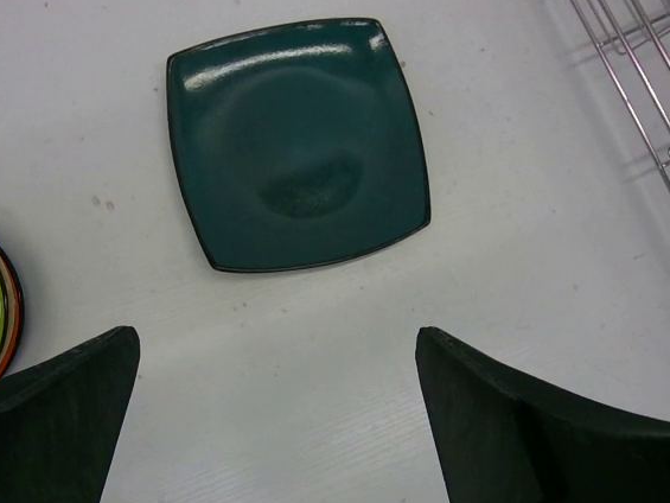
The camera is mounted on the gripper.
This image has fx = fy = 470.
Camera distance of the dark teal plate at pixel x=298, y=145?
Around 34 cm
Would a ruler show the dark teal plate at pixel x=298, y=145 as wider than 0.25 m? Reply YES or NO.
NO
